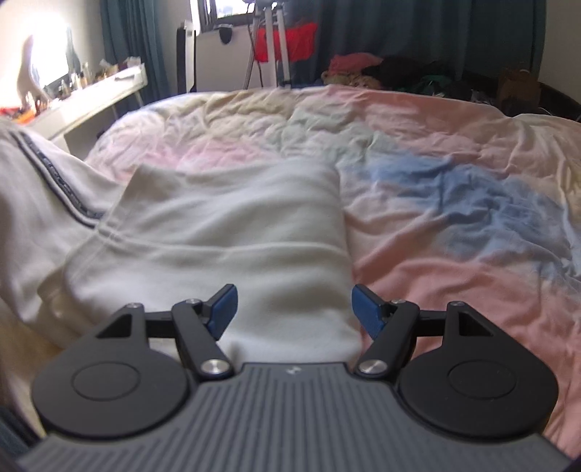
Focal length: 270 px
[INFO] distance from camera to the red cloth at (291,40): 105.7 cm
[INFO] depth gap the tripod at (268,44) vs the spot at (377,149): 56.2 cm
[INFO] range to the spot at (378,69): 115.7 cm
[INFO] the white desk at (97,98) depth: 109.0 cm
